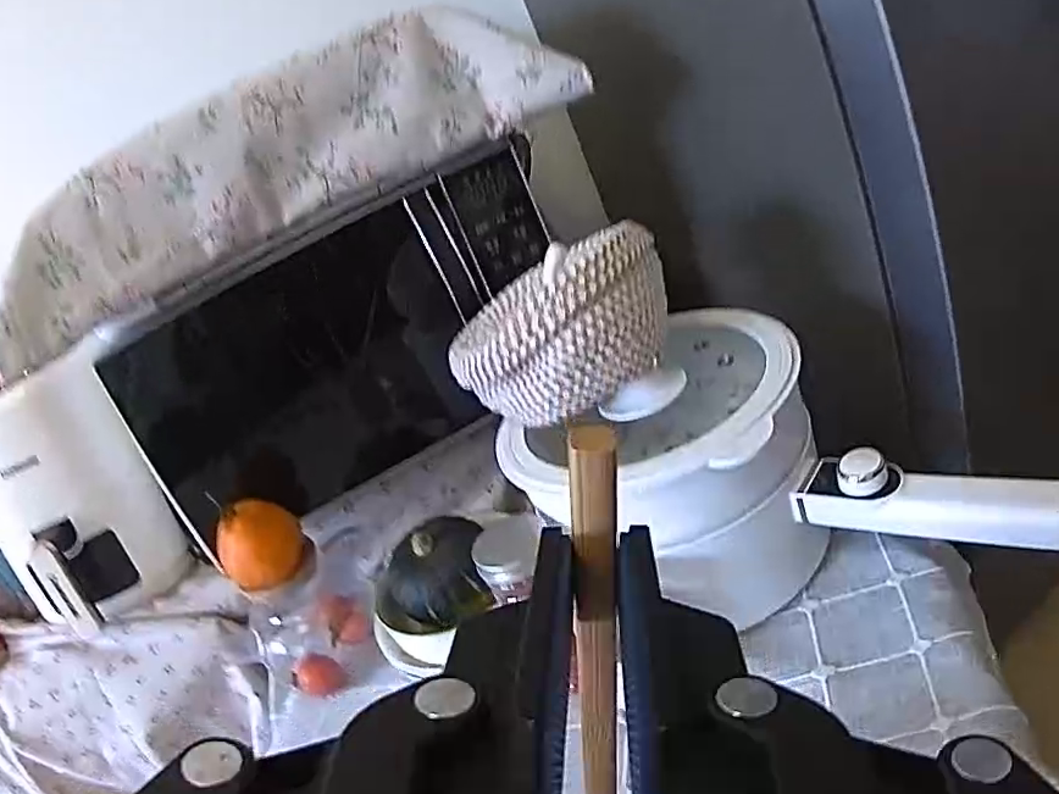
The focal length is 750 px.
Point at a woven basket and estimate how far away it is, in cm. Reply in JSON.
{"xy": [580, 323], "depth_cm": 49.9}
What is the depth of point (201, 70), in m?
0.832
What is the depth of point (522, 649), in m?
0.089
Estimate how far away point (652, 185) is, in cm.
90.2
